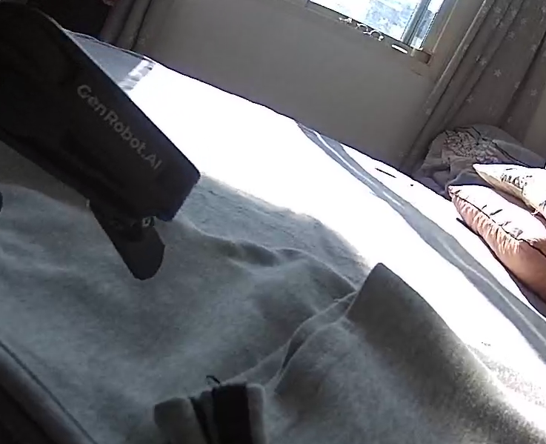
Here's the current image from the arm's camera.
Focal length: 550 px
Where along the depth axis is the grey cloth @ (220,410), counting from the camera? 13.2 cm
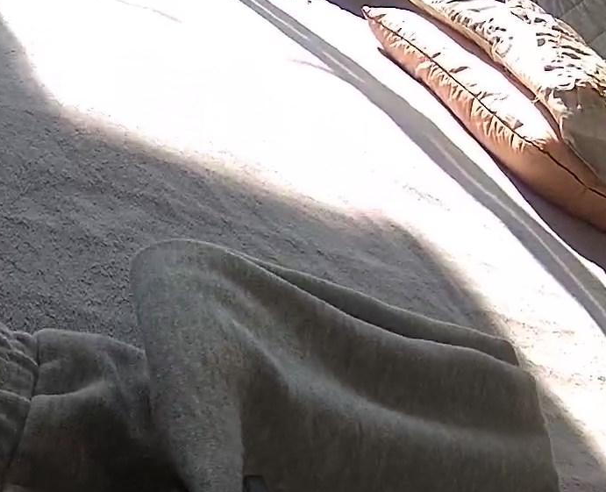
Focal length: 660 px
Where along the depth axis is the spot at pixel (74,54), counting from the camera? 51.2 cm
